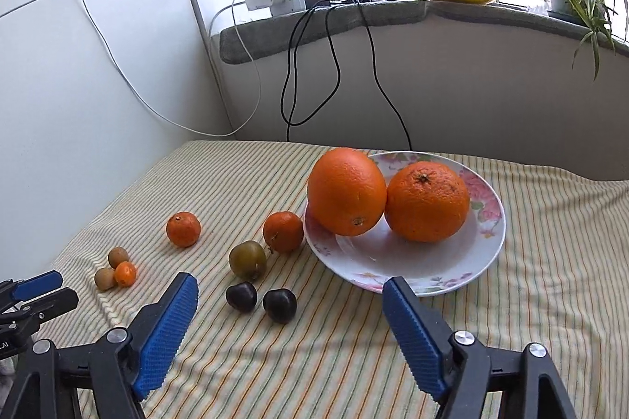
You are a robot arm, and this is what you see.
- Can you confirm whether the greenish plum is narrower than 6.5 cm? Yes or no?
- yes
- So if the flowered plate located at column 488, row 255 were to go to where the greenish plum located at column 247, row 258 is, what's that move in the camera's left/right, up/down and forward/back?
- left: 17.9 cm, down: 0.9 cm, forward: 6.8 cm
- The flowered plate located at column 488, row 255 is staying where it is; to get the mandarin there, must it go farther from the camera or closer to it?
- closer
